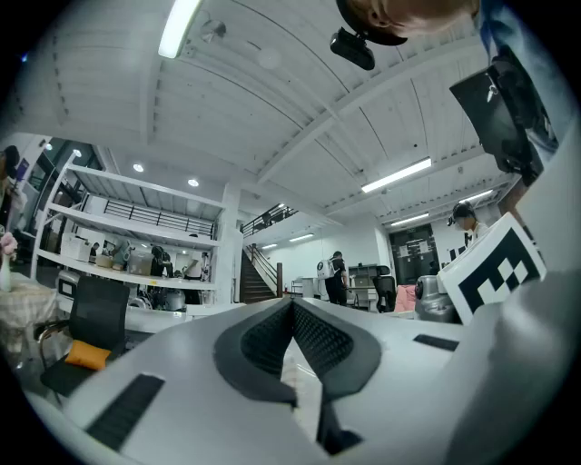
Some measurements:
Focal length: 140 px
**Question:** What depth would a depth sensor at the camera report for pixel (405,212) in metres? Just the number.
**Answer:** 3.59

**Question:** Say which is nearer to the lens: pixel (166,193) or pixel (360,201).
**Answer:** pixel (166,193)

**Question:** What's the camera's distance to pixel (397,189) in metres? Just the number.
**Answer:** 2.71

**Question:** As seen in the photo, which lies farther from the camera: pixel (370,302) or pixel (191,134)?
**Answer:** pixel (370,302)

